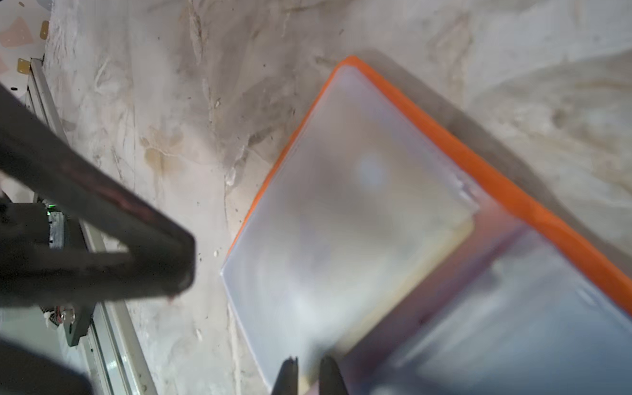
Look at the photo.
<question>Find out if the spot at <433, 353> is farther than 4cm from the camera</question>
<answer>Yes</answer>
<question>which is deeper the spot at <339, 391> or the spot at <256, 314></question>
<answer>The spot at <256, 314></answer>
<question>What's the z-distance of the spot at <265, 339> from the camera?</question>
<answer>11.3cm</answer>
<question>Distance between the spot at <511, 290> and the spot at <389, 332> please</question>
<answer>3.2cm</answer>
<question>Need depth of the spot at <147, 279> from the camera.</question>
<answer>7.5cm</answer>
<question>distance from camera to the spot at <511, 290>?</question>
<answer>6.9cm</answer>
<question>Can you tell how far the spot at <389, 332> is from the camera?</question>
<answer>8.6cm</answer>
